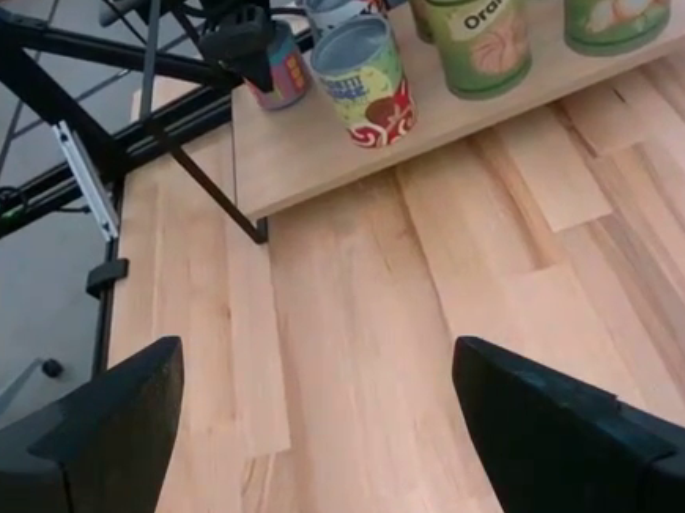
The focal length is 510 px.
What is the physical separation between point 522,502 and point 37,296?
2.266 m

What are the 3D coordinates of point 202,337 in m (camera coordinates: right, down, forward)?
(-0.134, 0.077, 0.474)

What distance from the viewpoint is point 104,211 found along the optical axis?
23.63 inches

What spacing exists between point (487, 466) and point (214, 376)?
15.03 inches

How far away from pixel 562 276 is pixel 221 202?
27.6 centimetres

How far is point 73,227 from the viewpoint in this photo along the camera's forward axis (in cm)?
210.5

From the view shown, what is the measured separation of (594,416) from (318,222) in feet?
1.404

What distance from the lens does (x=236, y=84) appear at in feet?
1.956

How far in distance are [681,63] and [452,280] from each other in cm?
24.9

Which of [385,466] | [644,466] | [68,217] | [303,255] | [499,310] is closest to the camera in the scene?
[644,466]

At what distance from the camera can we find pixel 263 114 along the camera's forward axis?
53.9 cm

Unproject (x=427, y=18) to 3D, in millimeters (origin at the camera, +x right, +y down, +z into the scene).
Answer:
(62, -177, 394)

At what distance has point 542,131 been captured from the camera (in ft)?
1.490

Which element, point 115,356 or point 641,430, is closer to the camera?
point 641,430

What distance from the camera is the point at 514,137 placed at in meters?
0.462

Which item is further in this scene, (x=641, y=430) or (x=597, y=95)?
(x=597, y=95)

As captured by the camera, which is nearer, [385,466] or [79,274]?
[385,466]

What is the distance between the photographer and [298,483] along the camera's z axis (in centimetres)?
37.0

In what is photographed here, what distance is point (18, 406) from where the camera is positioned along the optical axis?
1.661 metres

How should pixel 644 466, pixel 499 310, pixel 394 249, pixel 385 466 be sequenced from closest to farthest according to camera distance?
1. pixel 644 466
2. pixel 385 466
3. pixel 499 310
4. pixel 394 249

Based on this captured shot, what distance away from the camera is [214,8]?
416mm

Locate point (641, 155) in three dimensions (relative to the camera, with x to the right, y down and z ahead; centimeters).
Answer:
(22.0, -7.5, 41.2)

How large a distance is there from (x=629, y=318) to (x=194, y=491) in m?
0.339
